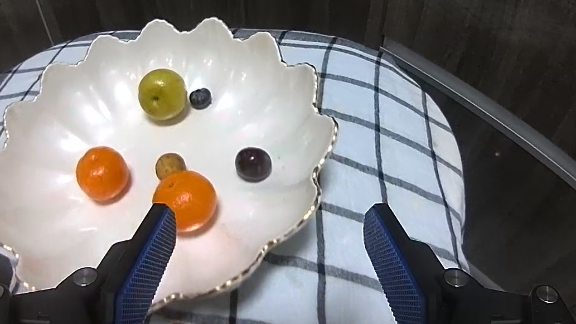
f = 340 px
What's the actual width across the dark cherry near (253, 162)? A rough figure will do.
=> About 28 mm.
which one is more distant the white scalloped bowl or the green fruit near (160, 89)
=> I think the green fruit.
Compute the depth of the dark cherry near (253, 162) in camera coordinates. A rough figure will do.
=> The dark cherry near (253, 162) sits about 263 mm away.
